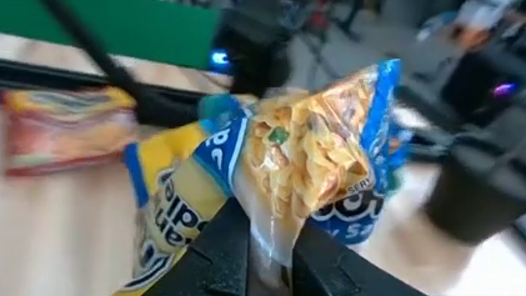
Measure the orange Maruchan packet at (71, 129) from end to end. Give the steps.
True span ~ 12.7 cm
Opposite edges: (4, 134), (136, 126)
Span in the image = sqrt((136 - 4)**2 + (134 - 126)**2) = 132 px
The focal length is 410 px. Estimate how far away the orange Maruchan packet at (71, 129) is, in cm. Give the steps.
Distance = focal length * true span / span in the image = 410 * 12.7 / 132 = 39.4 cm
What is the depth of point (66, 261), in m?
0.32
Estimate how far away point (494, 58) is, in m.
3.03
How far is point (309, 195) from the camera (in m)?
0.09
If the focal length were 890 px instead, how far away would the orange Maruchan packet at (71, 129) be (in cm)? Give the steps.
Distance = focal length * true span / span in the image = 890 * 12.7 / 132 = 85.6 cm
